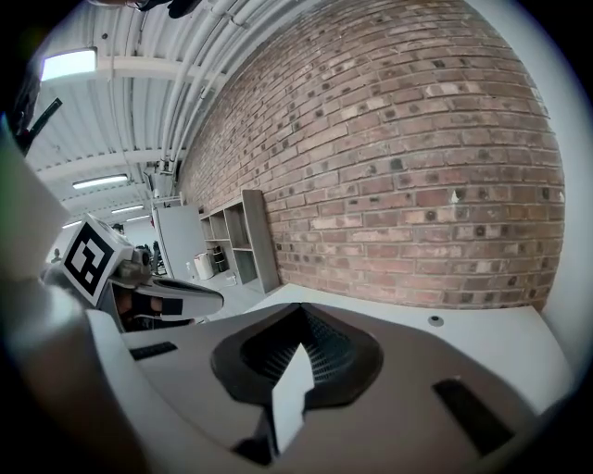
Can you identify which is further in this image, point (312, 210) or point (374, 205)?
point (312, 210)

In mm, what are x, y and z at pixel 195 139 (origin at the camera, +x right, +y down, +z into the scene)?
(-1453, -1352, 1440)

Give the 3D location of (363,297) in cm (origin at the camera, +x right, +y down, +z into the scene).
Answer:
(27.1, 26.0, 54.4)

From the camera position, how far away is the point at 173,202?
2.124 meters

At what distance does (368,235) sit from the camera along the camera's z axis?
48.2 cm

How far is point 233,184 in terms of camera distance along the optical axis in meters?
0.974

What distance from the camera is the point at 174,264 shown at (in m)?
1.252

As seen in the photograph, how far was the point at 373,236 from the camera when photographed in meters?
0.470

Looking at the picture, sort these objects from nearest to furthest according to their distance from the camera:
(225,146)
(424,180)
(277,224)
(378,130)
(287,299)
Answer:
(424,180)
(378,130)
(287,299)
(277,224)
(225,146)

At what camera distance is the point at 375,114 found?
13.84 inches

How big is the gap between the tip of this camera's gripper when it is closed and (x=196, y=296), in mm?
117

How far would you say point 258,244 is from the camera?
74.7 cm

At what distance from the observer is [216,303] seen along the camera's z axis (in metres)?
0.153

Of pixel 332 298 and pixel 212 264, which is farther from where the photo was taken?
pixel 212 264

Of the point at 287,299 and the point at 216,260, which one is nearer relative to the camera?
the point at 287,299

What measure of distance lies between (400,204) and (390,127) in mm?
257

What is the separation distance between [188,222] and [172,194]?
123.62 inches

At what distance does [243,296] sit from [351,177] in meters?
0.817

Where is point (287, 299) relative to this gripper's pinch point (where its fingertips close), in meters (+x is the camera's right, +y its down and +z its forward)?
(-0.054, 0.254, 0.547)

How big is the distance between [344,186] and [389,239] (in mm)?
250

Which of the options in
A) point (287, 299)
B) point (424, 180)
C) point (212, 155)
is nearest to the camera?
point (424, 180)

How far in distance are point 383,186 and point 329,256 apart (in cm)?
35.2

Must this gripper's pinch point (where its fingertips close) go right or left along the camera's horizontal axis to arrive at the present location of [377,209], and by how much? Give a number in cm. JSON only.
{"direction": "right", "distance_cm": 27.2}

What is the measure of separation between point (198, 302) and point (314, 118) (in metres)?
0.691

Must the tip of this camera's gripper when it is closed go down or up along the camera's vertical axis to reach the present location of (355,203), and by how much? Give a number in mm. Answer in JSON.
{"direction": "up", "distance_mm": 175}

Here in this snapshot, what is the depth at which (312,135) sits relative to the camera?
513 mm

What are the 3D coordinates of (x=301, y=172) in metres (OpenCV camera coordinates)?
(0.006, -0.285, 0.590)
